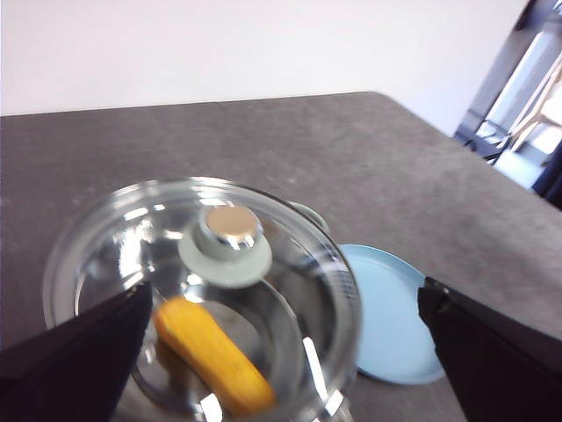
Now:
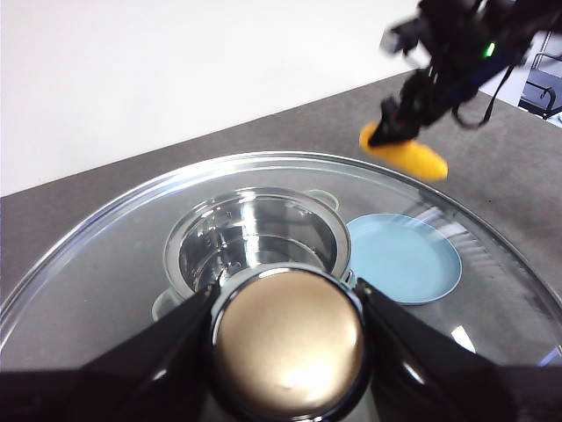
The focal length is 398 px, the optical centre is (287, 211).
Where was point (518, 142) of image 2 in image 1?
[479, 188]
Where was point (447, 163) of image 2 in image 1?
[415, 198]
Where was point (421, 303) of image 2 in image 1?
[410, 380]
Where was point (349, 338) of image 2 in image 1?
moved
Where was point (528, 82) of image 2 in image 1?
[453, 131]
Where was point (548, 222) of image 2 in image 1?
[522, 283]
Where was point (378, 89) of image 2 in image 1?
[336, 102]
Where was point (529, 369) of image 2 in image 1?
on the gripper
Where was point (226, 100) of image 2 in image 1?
[164, 70]
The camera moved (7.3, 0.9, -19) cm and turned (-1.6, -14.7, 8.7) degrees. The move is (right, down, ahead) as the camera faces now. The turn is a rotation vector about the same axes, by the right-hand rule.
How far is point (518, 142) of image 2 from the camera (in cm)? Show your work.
Match in image 1: (479, 188)
Lens distortion: small
With the camera's turn undone = (479, 188) rotated by (1.6, 14.7, -8.7) degrees = (619, 129)
Parallax in x = 619 − 518 = 101 px
Pixels from centre = 619 − 287 = 332 px
Depth = (focal length × move right − pixels from centre × move ahead) / parallax = (398 × 7.3 − 332 × (-19)) / 101 = (2905.4 − (-6308)) / 101 = 9213.4 / 101 = 91.2 cm
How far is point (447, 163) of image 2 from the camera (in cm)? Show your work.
Match in image 1: (415, 198)
Lens distortion: small
With the camera's turn undone = (415, 198) rotated by (1.6, 14.7, -8.7) degrees = (536, 154)
Parallax in x = 536 − 447 = 89 px
Pixels from centre = 536 − 287 = 249 px
Depth = (focal length × move right − pixels from centre × move ahead) / parallax = (398 × 7.3 − 249 × (-19)) / 89 = (2905.4 − (-4731)) / 89 = 7636.4 / 89 = 85.8 cm
